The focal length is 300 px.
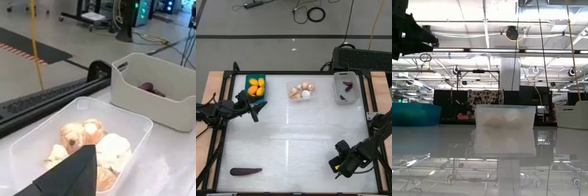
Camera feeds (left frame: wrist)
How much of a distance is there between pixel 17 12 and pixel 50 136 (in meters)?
4.686

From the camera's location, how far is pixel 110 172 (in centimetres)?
38.5

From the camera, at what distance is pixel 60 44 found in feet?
12.036

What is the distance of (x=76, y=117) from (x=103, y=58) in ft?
9.749

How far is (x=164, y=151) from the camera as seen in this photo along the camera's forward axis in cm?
48.6

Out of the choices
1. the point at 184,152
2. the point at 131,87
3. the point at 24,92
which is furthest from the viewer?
the point at 24,92

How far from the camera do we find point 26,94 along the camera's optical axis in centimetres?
242.7

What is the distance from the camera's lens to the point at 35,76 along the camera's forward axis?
2.734 m

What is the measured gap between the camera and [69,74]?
113.77 inches

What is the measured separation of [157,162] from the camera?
17.97 inches

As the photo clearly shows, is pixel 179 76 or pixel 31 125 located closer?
pixel 31 125

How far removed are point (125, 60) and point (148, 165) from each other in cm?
27.1

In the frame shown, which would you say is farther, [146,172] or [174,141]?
[174,141]

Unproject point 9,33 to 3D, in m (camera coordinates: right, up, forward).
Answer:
(-1.076, 0.792, 3.742)

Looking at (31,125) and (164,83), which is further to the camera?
(164,83)

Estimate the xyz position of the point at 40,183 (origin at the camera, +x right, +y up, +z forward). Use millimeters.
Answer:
(-14, -21, 74)

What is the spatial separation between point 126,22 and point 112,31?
0.453 metres

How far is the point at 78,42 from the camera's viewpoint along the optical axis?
380.9 centimetres

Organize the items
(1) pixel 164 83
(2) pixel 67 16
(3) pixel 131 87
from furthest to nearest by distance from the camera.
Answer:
(2) pixel 67 16
(1) pixel 164 83
(3) pixel 131 87

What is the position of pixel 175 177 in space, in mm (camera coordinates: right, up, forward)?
(116, -119, 430)

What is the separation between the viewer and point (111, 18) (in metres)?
4.282

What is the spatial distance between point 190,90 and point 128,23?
3439mm

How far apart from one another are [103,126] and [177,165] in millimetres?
133
